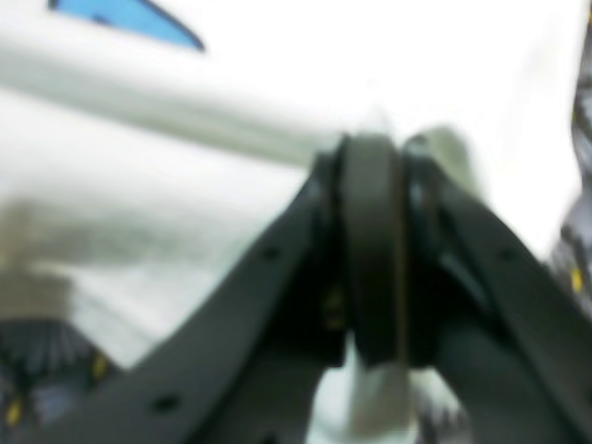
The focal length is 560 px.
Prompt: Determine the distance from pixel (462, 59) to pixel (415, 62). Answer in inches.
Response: Estimated: 0.7 in.

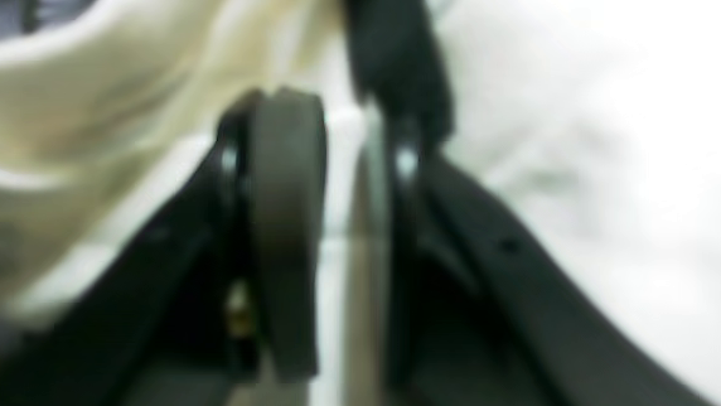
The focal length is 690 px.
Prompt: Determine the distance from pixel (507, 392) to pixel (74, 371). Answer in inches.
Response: Estimated: 1.7 in.

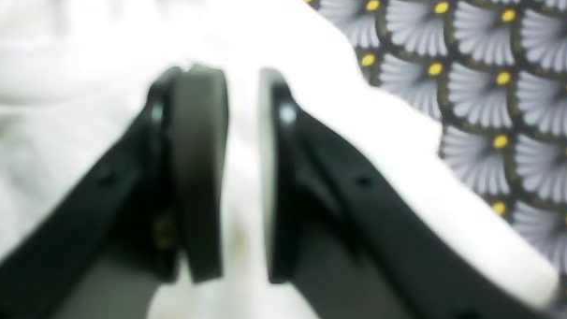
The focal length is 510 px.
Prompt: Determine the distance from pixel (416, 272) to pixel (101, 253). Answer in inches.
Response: Estimated: 1.6 in.

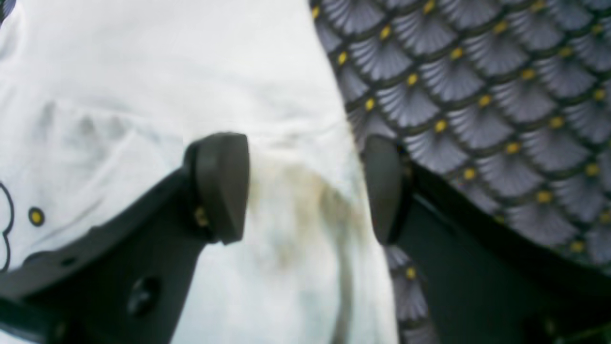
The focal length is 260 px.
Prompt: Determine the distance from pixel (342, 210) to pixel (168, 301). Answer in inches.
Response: Estimated: 3.7 in.

